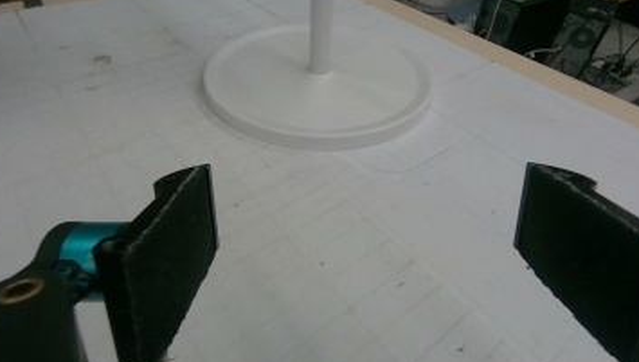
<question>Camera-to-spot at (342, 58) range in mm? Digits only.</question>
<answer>378</answer>
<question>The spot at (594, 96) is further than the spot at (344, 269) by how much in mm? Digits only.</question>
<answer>158</answer>
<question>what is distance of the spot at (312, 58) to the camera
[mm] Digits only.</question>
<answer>349</answer>
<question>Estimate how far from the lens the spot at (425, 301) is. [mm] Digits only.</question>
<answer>204</answer>
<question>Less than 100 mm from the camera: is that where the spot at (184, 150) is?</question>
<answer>no</answer>
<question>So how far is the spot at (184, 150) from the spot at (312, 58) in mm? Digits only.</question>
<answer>142</answer>
